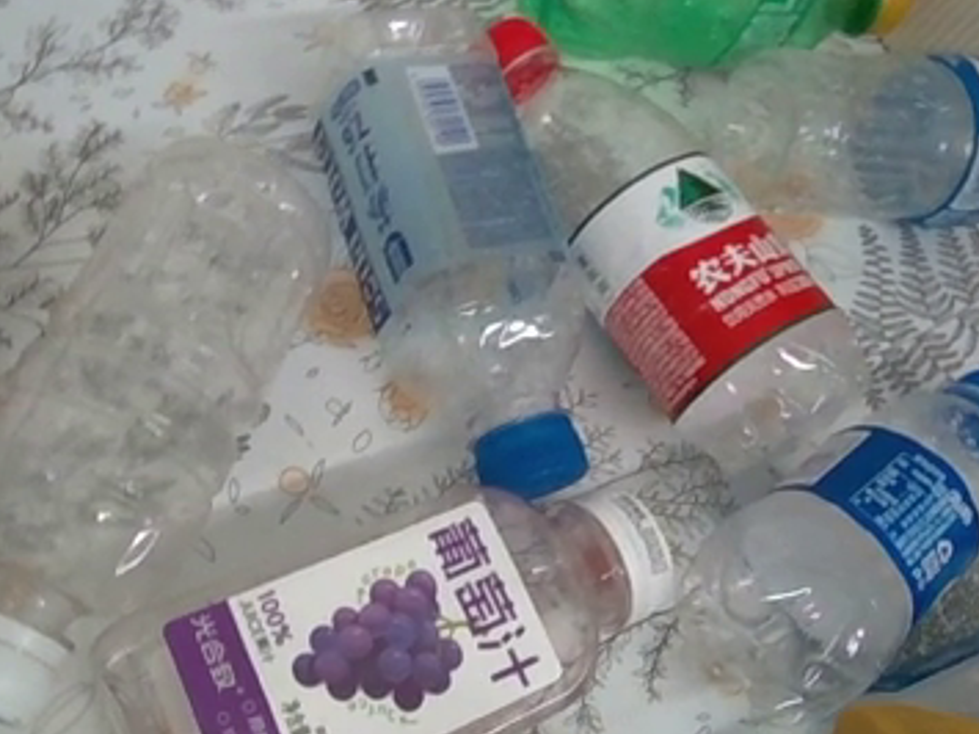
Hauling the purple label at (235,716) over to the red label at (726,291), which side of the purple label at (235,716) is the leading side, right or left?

right

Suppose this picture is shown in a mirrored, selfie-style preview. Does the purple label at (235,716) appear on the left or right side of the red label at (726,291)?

right

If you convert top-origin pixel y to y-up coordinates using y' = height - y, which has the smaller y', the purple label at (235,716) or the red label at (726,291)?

the purple label

